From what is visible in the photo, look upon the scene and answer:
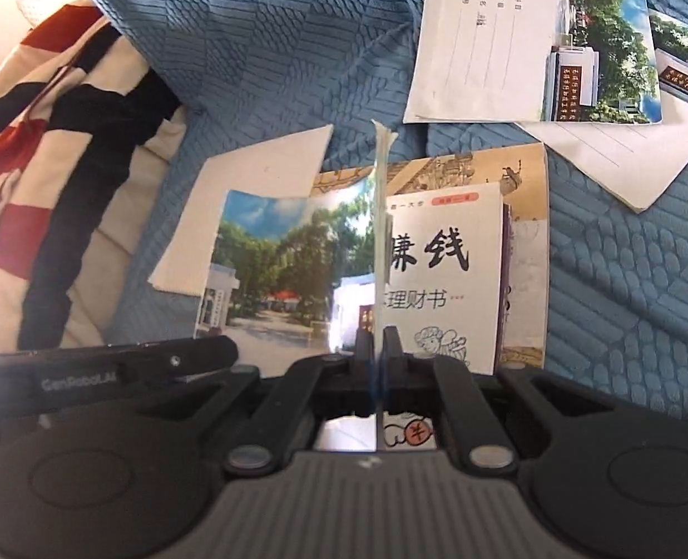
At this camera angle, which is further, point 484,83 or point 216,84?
point 216,84

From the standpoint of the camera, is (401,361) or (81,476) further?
(401,361)

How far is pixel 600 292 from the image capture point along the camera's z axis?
190 millimetres

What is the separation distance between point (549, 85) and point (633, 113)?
6.6 centimetres

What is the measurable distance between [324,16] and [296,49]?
0.176ft

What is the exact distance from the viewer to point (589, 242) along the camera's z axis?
20.3 centimetres

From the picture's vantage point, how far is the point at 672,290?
16.6 centimetres

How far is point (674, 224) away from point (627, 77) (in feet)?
0.395

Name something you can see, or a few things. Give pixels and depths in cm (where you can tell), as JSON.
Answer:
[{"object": "striped cloth", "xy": [43, 146], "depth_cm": 42.1}, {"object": "tree-and-gate photo cover", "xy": [282, 273]}, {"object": "tan illustrated book", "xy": [526, 184], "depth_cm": 23.3}]

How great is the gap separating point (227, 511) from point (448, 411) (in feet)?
0.134

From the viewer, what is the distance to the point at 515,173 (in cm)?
23.9

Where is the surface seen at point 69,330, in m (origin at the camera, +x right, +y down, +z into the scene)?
(-0.334, 0.069, 0.417)

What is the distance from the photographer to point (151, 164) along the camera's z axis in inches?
19.71

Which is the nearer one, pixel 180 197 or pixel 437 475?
pixel 437 475

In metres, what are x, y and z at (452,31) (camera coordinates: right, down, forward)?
(0.088, -0.203, 0.285)

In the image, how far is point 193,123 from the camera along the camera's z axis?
519 mm

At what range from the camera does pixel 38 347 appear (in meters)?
0.379

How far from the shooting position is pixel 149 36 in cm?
41.0
